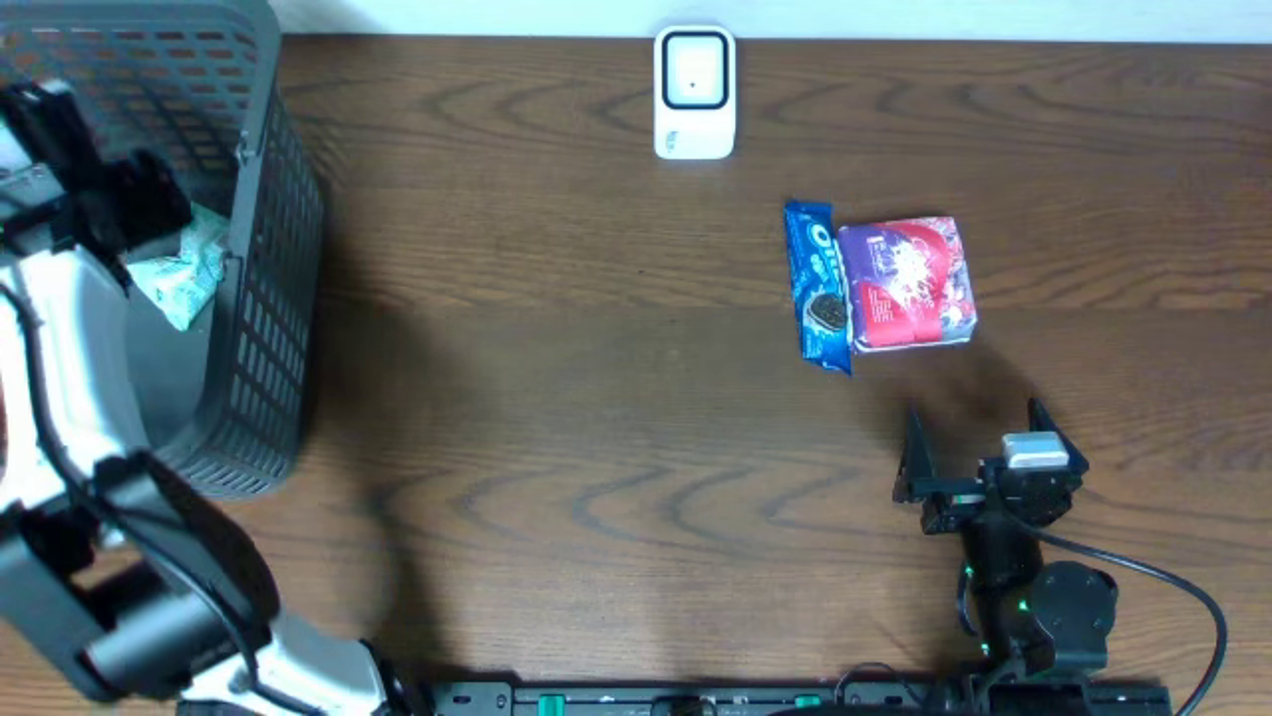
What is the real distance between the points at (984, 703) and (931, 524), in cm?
13.8
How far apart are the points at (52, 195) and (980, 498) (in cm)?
68.2
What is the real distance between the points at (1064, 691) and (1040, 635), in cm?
8.2
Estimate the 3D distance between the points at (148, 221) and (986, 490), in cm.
68.8
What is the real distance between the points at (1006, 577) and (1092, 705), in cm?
9.9
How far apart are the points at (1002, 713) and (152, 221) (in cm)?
73.6
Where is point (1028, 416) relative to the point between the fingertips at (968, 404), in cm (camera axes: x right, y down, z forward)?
4.9, 1.0, -0.2
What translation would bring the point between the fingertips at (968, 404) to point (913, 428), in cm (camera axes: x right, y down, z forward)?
-5.3, 1.8, -2.2
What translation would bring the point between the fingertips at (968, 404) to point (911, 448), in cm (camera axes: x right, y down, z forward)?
-5.9, 3.3, -3.7
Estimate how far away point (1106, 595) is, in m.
0.595
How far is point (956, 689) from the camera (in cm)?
70.6
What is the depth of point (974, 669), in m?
0.706
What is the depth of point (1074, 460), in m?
0.701
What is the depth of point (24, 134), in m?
0.589
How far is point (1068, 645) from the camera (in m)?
0.582
